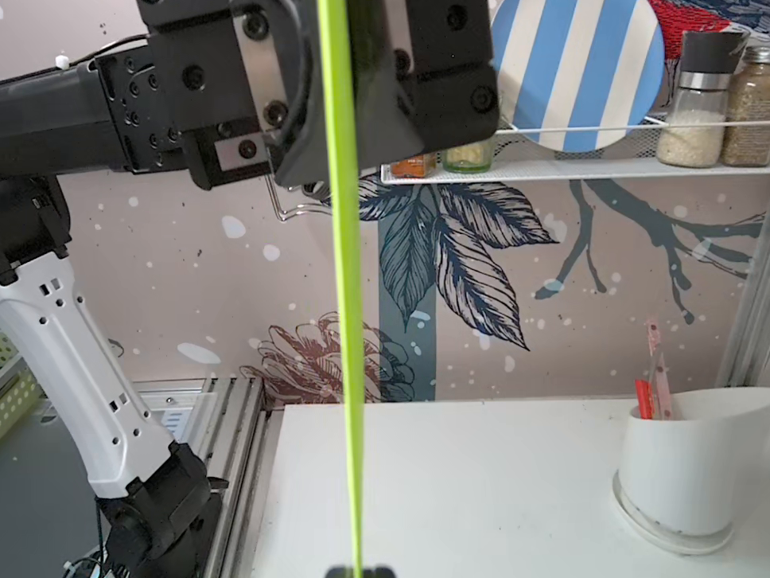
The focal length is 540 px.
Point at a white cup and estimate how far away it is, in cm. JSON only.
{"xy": [690, 458], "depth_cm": 50.2}
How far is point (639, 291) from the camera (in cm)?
77.3
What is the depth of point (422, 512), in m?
0.607
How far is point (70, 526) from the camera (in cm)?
60.7
